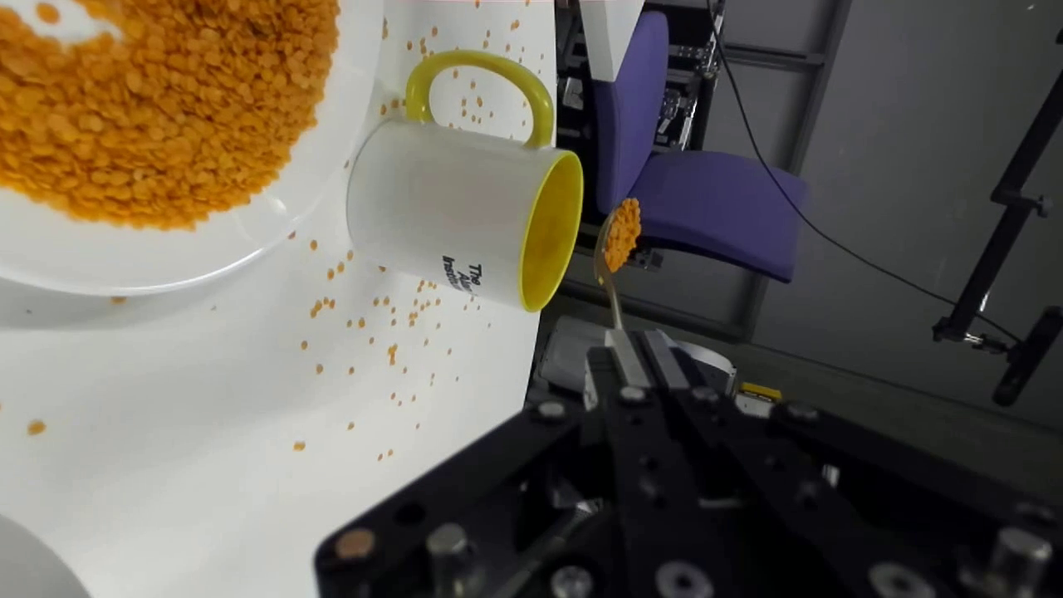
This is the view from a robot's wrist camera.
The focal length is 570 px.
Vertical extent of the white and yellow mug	9.5 centimetres.
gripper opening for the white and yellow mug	11.4 centimetres.
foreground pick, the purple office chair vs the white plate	The white plate.
